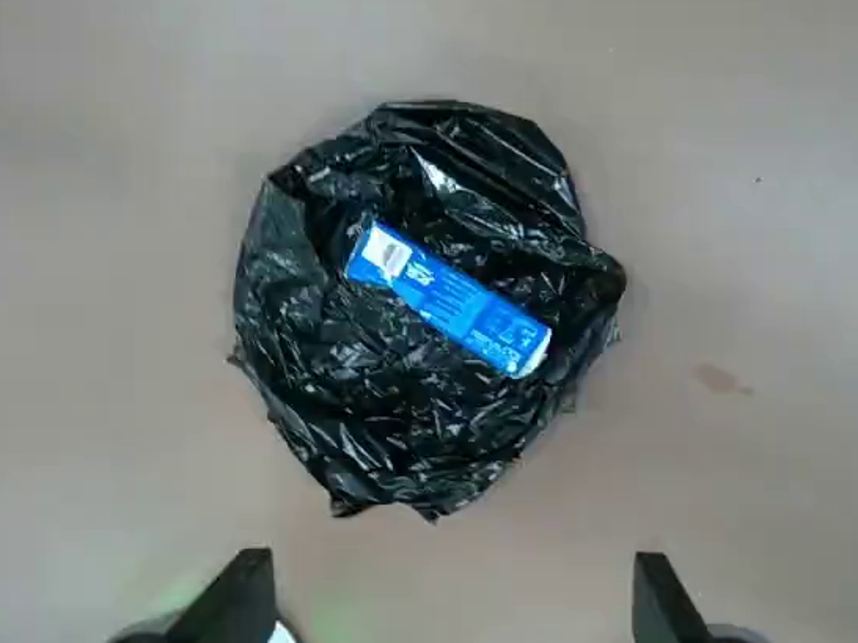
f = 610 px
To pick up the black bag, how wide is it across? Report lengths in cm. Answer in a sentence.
I'd put it at 33.1 centimetres.
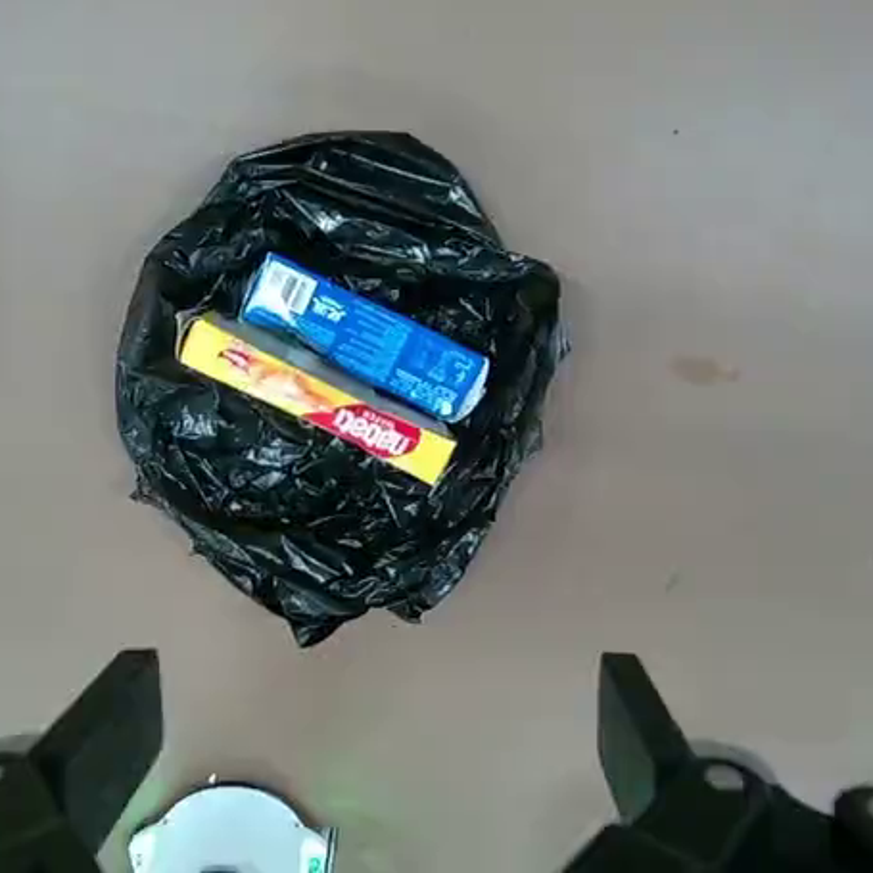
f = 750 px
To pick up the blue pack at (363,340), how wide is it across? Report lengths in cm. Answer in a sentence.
I'd put it at 5.1 centimetres.
